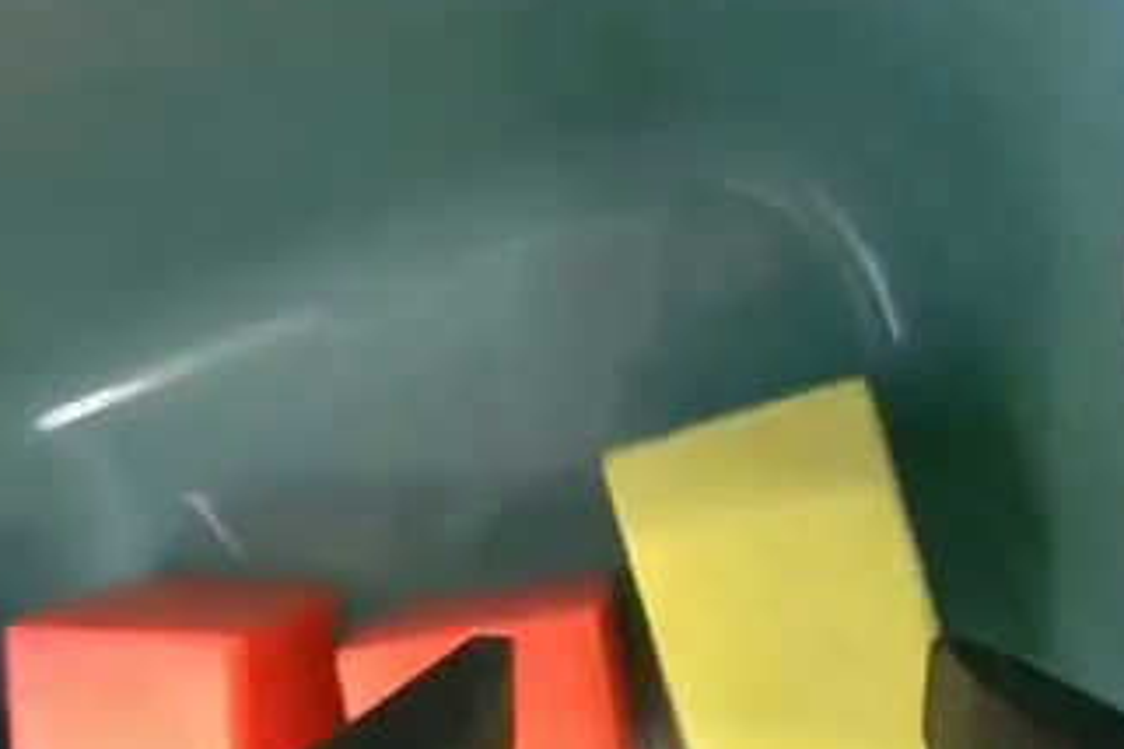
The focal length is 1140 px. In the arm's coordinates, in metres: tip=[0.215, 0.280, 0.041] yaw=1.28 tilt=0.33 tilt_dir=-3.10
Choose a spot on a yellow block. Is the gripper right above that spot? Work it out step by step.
Yellow block: at (772, 544)
Where the gripper would land: (729, 667)
Error right in the image ≈ 0.005 m
Error up in the image ≈ 0.013 m
Image right, in the arm's axes = (cos(yaw), sin(yaw)) = (cos(1.28), sin(1.28)) = (0.287, 0.958)
Image up, in the arm's axes = (-sin(yaw), cos(yaw)) = (-0.958, 0.287)
Move = error right × image right + error up × image up = 0.005 × (0.287, 0.958) + 0.013 × (-0.958, 0.287) = (-0.011, 0.009) m
New position = tip + move = (0.215, 0.280) + (-0.011, 0.009) = (0.204, 0.289) m
Length of the move = √((-0.011)² + 0.009²) = 0.014 m
Lined up (within 0.02 m)? 0.014 < 0.02, so yes
